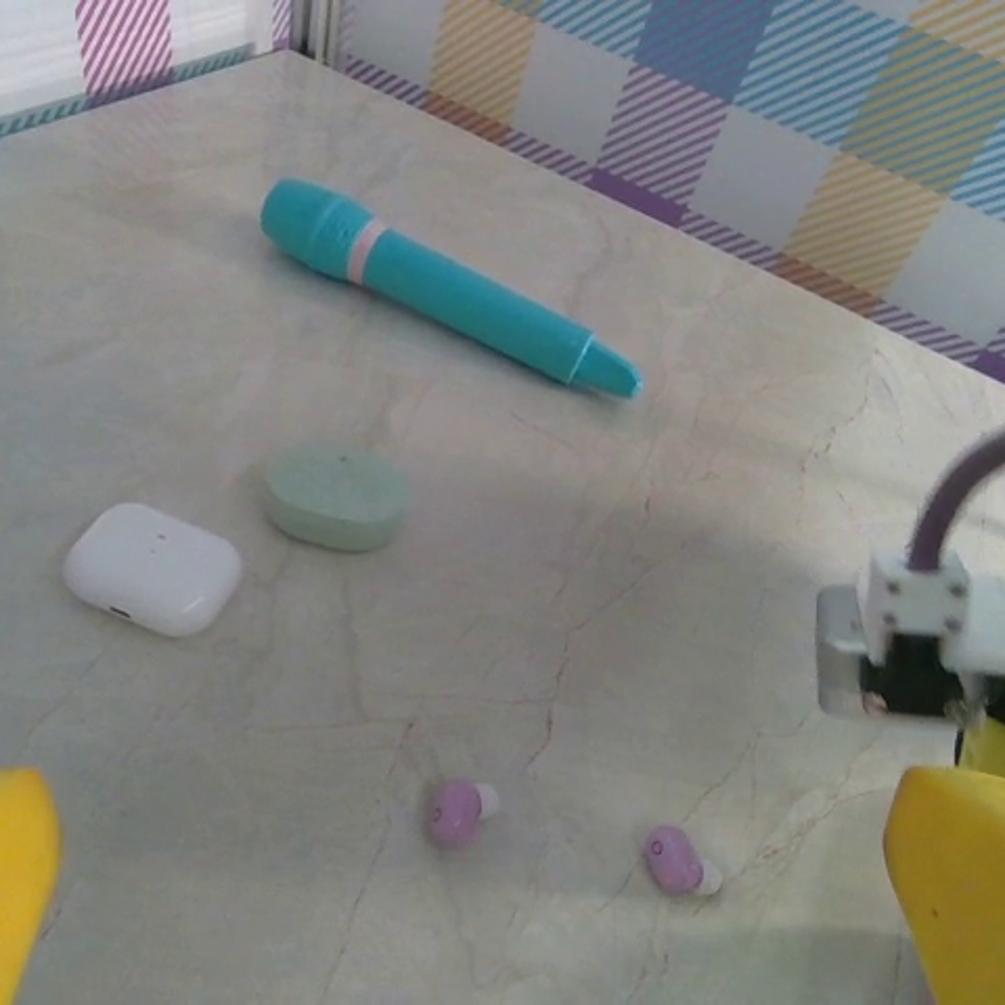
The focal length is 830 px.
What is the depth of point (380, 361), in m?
0.443
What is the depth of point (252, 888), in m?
0.253
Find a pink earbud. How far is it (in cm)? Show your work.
Position in the image: (461, 805)
Endpoints: (433, 840), (480, 784)
Size in pixels = sqrt((480 - 433)^2 + (840 - 784)^2) = 73 px
Actual size ≈ 2.4 cm
Depth = focal length * actual size / size in pixels = 830 * 2.4 / 73 = 27.3 cm
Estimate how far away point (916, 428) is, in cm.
51.6
